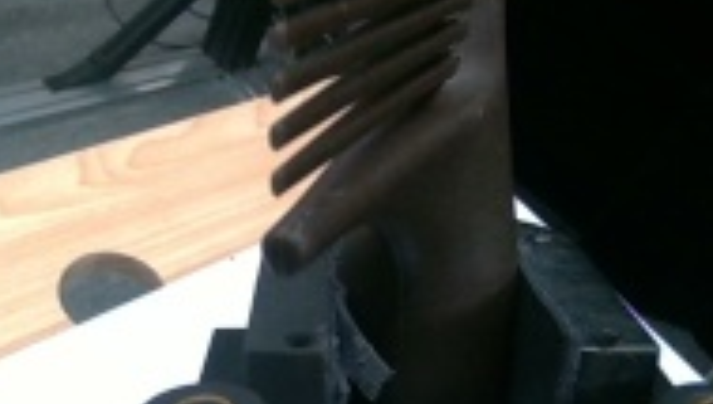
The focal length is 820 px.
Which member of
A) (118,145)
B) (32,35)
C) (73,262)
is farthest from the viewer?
(32,35)

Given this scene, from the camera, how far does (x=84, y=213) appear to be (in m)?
0.40

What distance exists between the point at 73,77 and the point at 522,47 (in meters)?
0.79

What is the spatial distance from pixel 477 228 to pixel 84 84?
60.00 inches

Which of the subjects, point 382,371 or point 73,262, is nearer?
point 382,371

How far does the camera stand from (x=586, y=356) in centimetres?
7.7

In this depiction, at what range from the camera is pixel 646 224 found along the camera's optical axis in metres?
1.14

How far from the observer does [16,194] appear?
0.39 metres

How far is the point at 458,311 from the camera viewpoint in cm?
8.9

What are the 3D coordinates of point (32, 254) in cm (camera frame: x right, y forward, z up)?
(-14.9, 37.0, -2.4)

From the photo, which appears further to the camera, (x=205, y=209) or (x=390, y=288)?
(x=205, y=209)

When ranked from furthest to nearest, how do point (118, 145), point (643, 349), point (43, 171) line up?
point (118, 145) → point (43, 171) → point (643, 349)

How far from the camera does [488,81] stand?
0.283ft

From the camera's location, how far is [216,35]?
5.443 ft

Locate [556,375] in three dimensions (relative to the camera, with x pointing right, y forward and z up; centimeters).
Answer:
(2.0, 8.1, -1.7)

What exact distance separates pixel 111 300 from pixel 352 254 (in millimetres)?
301

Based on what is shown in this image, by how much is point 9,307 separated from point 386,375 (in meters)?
0.30

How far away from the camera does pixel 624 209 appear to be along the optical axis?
3.837 feet

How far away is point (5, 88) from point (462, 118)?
1.49 m

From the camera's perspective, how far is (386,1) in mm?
79

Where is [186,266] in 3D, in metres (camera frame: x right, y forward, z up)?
(-0.084, 0.401, -0.032)

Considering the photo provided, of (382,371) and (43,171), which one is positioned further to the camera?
(43,171)
